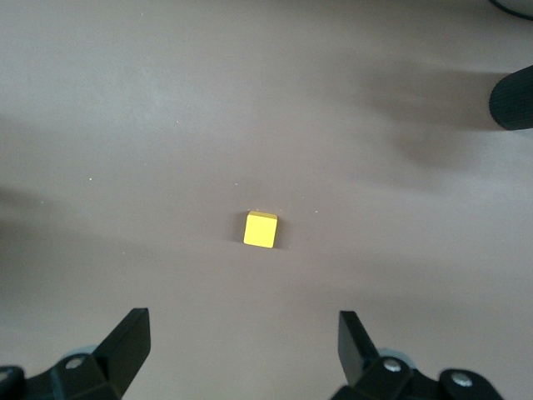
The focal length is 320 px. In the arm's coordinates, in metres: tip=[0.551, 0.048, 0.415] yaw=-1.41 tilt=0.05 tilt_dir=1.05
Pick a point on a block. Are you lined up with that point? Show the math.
Block: pixel (260, 229)
Spot straight below the gripper: (268, 217)
Offset right in the picture ~ -0.013 m
Offset up in the picture ~ -0.018 m
Picture right, in the arm's axes = (cos(yaw), sin(yaw)) = (cos(-1.41), sin(-1.41)) = (0.160, -0.987)
Picture up, in the arm's axes = (-sin(yaw), cos(yaw)) = (0.987, 0.160)
Move = offset right * picture right + offset up * picture up = -0.013 * (0.160, -0.987) + (-0.018) * (0.987, 0.160) = (-0.020, 0.010) m
New position = tip + move = (0.551, 0.048) + (-0.020, 0.010) = (0.531, 0.058) m
Length of the move = sqrt((-0.020)**2 + 0.010**2) = 0.022 m
Lined up (within 0.02 m)? 0.022 >= 0.02, so no
